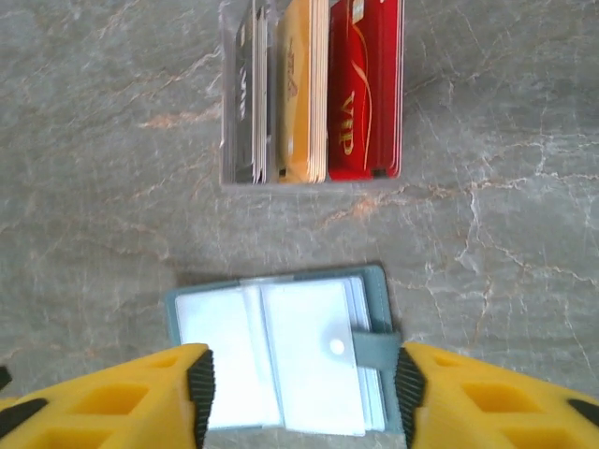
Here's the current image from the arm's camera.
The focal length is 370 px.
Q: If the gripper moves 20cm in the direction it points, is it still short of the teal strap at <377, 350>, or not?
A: no
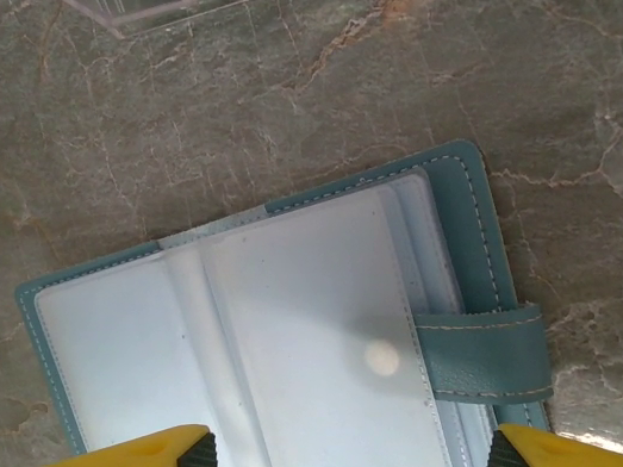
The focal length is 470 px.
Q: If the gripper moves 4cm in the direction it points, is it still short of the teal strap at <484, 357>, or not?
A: no
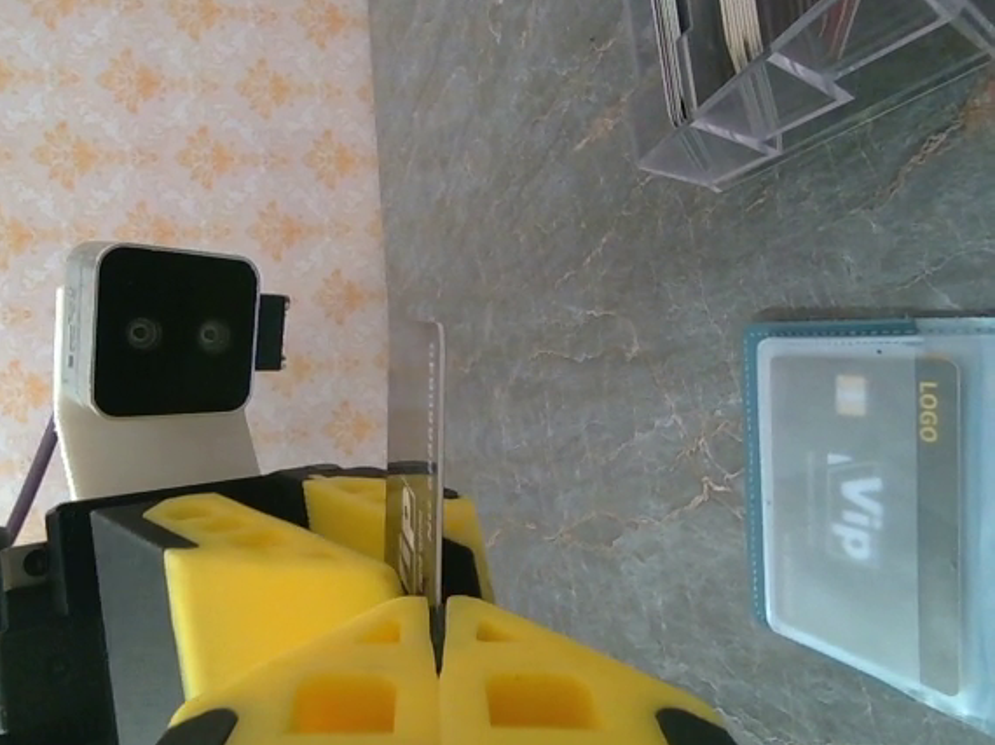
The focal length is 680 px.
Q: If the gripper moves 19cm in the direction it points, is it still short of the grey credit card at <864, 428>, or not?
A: no
